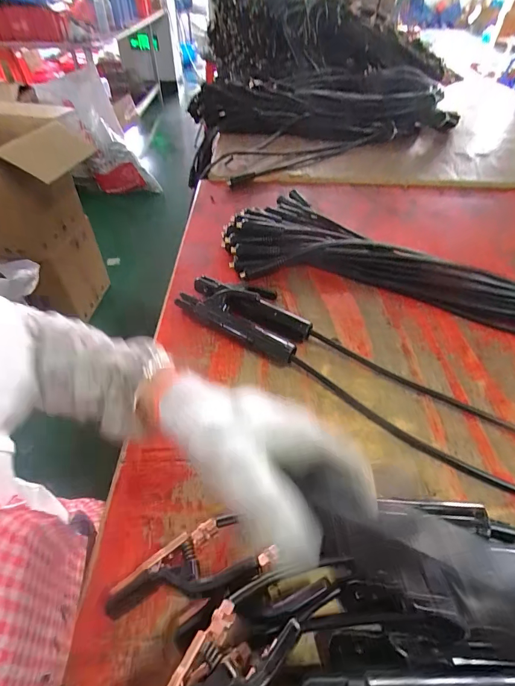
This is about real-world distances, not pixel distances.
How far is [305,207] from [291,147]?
346mm

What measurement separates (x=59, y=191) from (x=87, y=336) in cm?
140.9

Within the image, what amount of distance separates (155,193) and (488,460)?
2717mm

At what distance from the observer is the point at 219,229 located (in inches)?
27.19

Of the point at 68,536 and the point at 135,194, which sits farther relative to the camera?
the point at 135,194

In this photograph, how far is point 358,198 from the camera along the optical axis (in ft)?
2.598

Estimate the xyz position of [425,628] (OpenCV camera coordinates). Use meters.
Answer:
(0.123, 0.210, 0.259)

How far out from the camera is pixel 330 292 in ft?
1.863

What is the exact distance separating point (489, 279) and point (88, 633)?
2.038 ft

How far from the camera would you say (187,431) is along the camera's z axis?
21.5 cm

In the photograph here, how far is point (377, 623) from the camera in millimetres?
271

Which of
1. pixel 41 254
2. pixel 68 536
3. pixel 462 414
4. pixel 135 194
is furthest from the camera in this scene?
pixel 135 194

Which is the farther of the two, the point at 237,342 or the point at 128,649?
the point at 237,342

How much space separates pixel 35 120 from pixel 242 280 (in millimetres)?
1071

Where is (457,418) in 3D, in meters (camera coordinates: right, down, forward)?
(0.235, 0.089, 0.415)

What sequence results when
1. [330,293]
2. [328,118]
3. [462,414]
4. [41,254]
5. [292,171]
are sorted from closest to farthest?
[462,414], [330,293], [292,171], [328,118], [41,254]

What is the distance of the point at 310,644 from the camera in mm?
274

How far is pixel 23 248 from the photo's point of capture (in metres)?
1.211

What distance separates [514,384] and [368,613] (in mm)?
346

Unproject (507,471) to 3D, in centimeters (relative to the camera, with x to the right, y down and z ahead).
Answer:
(26.7, 13.8, 37.8)

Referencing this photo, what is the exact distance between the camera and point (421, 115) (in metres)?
1.030

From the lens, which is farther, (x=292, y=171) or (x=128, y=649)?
(x=292, y=171)

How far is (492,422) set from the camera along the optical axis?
0.411 metres
